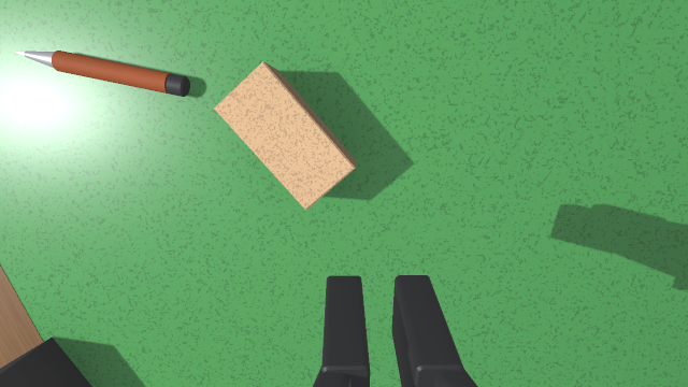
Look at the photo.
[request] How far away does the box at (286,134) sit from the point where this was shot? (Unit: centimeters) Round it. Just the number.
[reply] 18
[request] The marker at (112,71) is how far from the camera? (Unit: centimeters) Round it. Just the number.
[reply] 21
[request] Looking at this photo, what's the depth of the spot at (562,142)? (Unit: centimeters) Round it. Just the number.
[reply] 22
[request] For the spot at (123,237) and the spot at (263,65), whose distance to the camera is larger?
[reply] spot at (123,237)
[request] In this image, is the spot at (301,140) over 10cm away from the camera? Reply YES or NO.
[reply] YES
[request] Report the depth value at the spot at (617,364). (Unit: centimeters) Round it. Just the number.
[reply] 24
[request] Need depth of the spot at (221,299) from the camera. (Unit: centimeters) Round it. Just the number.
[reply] 24
